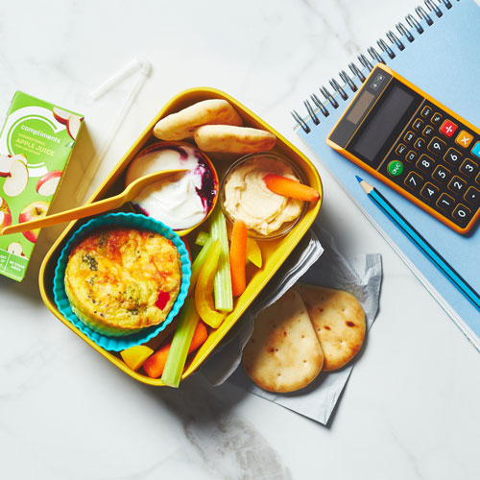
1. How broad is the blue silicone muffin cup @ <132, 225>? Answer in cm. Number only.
8.5
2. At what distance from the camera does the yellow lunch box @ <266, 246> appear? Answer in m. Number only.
0.503
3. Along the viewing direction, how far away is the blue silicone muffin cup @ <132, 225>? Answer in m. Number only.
0.475
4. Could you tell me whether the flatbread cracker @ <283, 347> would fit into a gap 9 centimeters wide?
Yes
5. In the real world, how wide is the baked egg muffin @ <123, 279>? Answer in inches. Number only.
2.9
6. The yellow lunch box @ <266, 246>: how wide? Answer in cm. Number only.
12.4
